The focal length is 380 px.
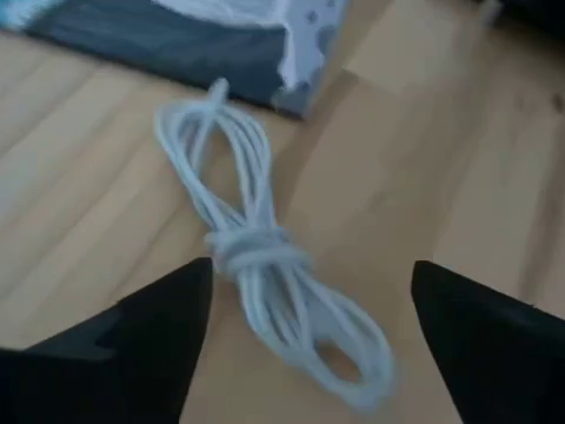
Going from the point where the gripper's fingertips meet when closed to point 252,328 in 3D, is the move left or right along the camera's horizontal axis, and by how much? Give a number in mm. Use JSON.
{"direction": "left", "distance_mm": 22}

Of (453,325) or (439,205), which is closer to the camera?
(453,325)

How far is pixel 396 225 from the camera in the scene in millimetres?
180

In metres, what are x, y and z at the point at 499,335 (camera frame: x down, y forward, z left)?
(0.023, 0.071, -0.041)

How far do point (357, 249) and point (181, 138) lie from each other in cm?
10.0

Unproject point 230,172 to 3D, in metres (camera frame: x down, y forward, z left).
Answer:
(-0.019, 0.186, 0.025)

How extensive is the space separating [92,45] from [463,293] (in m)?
0.220

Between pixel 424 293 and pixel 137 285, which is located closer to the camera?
pixel 424 293

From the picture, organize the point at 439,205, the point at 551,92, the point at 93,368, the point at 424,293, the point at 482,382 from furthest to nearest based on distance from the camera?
the point at 551,92, the point at 439,205, the point at 424,293, the point at 482,382, the point at 93,368

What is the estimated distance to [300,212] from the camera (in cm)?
17.9

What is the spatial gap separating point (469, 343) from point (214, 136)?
5.94 inches

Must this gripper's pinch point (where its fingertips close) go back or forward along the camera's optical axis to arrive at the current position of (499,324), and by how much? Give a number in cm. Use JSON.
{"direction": "back", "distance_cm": 3.8}

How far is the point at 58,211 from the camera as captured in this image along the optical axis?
170 millimetres

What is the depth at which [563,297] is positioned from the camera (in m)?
0.170

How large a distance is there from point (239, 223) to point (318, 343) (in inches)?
2.35

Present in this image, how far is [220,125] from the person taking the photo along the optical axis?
0.193 metres

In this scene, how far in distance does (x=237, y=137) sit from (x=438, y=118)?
111 mm

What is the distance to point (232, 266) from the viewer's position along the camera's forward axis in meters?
0.147

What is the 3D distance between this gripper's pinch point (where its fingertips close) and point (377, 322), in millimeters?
64

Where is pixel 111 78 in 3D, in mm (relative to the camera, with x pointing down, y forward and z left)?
(-72, 204, 92)

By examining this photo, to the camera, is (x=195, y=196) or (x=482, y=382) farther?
(x=195, y=196)

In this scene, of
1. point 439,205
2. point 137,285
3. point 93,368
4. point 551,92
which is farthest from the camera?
point 551,92

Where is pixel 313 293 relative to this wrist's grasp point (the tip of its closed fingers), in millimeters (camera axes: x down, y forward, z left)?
(12, 39, -1)

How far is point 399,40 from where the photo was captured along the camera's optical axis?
0.231 m

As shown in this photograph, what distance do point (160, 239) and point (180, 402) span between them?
0.311 feet

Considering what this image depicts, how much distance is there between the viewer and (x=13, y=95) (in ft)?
0.638

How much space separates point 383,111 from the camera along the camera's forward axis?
0.682 ft
